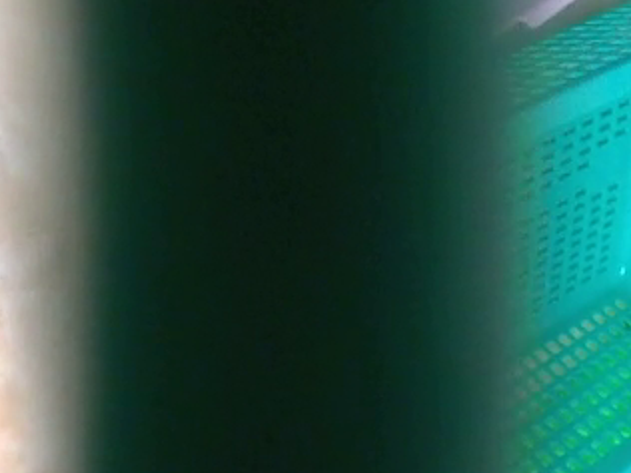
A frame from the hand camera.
### Which one's nearer, the point at 24,26 or the point at 552,180?
The point at 24,26 sits closer.

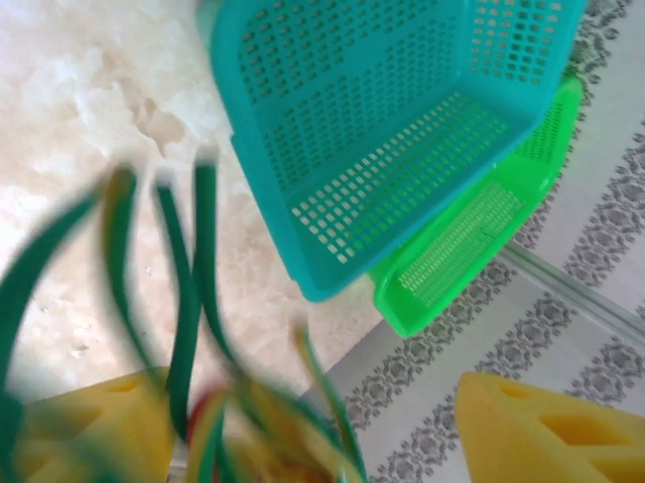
### Which one's nearer, the point at 352,366 or the point at 63,436?
The point at 63,436 sits closer.

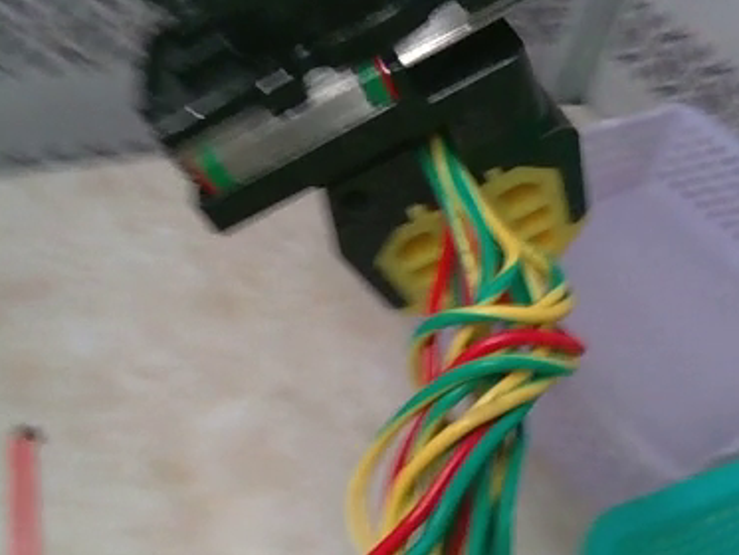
### Which one's nearer, the point at 173,60 or the point at 662,256?
The point at 173,60 sits closer.

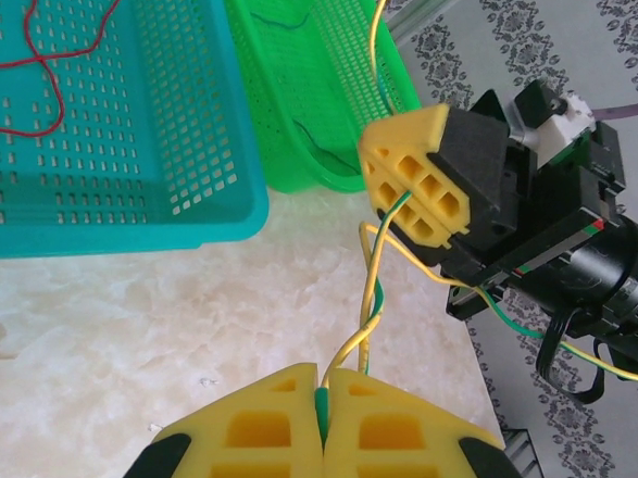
### Which one's nearer, the point at 633,349 or the point at 633,49?
The point at 633,349 sits closer.

